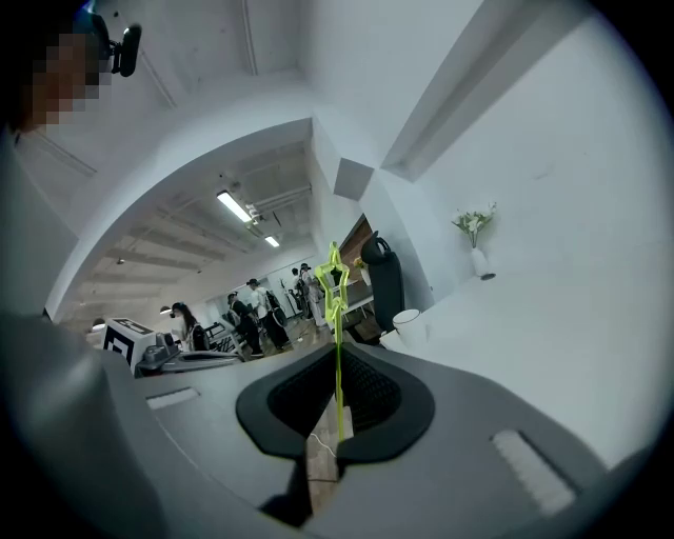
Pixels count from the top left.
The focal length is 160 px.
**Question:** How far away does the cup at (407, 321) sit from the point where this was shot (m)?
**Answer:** 0.359

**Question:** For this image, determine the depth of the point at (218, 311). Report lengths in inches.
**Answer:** 164.2

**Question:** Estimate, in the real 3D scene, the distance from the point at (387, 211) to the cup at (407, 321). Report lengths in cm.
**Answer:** 71.6

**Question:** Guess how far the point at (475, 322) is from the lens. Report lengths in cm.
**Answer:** 33.4

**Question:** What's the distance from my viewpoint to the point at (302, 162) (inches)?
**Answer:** 101.7

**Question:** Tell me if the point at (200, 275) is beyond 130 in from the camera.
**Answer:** Yes.

